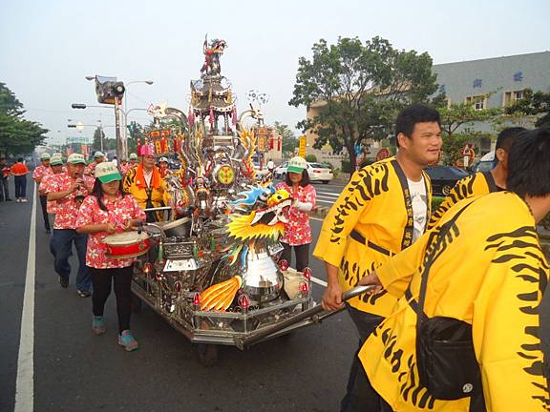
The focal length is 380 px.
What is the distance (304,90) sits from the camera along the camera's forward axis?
24.9m

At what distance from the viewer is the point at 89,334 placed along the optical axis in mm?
3984

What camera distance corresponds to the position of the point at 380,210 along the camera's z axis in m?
2.16

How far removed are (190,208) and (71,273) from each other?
9.73 feet

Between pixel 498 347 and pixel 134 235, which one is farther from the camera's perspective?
pixel 134 235

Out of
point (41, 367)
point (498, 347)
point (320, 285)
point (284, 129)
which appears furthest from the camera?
point (284, 129)

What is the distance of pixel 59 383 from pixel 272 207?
2.24 metres

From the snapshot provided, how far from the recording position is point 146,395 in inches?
116

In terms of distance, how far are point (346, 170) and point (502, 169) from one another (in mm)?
28783

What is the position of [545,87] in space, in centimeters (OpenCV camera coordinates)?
(1686, -741, 2373)

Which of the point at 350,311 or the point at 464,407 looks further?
the point at 350,311

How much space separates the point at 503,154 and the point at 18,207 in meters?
16.0

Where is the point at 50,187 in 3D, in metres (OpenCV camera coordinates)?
(-3.13, -0.26, 5.37)

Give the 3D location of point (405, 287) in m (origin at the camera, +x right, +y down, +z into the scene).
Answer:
(0.60, 0.38, 1.76)

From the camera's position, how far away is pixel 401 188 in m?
2.17

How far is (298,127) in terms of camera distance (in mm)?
27685

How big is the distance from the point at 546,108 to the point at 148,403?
544 inches

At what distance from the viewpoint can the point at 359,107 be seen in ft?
80.7

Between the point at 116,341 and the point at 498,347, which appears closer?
the point at 498,347

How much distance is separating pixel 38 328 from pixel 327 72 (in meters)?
22.9

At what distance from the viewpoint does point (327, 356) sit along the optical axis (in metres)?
3.49

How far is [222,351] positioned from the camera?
11.5ft

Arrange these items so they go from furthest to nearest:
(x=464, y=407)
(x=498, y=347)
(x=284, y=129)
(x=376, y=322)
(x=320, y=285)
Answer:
1. (x=284, y=129)
2. (x=320, y=285)
3. (x=376, y=322)
4. (x=464, y=407)
5. (x=498, y=347)
